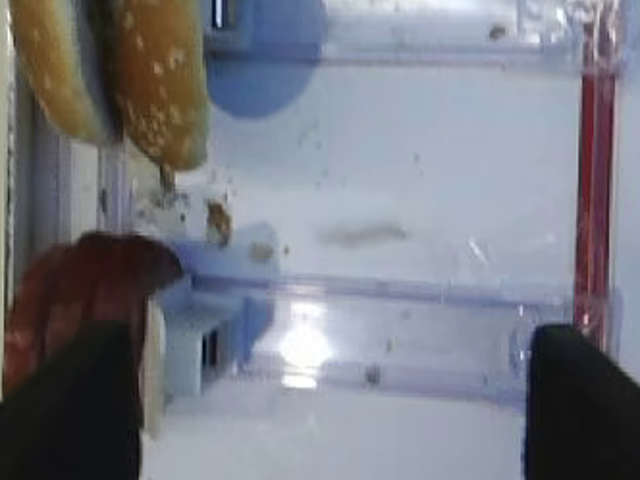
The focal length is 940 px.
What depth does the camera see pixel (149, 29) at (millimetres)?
238
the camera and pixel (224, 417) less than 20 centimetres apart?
No
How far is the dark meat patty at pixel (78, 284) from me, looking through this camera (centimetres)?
28.7
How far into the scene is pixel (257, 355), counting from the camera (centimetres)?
33.6
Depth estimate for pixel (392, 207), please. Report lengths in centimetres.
31.6
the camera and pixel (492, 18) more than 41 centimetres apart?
No
